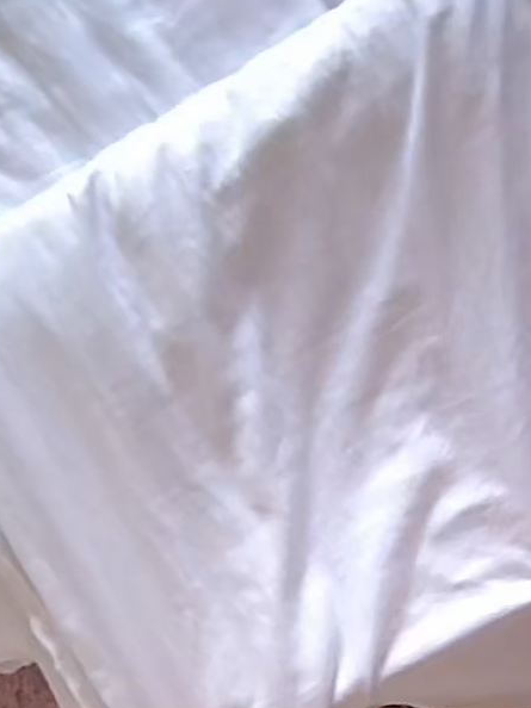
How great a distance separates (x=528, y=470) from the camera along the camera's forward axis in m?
0.489

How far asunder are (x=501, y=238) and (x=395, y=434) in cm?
14.3

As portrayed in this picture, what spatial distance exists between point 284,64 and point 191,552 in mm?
321

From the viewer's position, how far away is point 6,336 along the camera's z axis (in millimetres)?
538

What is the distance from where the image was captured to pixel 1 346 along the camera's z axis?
53.8 cm

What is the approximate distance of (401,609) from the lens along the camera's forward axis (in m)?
0.492

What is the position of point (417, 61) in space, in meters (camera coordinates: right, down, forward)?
(0.096, -0.176, 0.505)

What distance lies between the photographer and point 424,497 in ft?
1.668

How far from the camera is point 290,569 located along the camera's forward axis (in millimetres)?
506

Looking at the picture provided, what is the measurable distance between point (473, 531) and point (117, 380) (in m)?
0.255

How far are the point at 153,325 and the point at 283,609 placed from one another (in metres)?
0.204

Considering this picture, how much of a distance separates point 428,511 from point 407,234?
18.4cm

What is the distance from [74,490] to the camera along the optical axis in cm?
52.6

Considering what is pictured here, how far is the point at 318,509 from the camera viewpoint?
517mm

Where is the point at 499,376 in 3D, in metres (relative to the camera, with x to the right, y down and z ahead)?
(0.154, 0.016, 0.498)

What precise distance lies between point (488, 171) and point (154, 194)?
21.3 centimetres

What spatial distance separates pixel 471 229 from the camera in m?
0.505

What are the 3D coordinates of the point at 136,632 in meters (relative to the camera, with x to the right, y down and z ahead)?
(-0.086, 0.190, 0.518)
